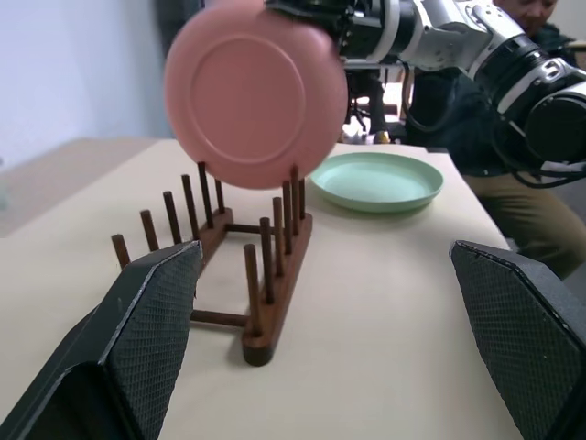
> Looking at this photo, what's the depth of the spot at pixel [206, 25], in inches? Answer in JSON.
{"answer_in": 12.3}
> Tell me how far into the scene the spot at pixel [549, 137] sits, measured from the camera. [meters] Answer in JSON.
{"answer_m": 0.312}
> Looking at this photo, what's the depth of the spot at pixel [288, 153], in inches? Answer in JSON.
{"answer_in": 13.9}
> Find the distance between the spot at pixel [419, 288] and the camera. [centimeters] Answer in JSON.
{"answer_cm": 33.9}
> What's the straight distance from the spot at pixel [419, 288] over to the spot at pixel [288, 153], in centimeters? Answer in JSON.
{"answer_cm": 17.9}
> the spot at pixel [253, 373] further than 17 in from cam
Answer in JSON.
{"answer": false}
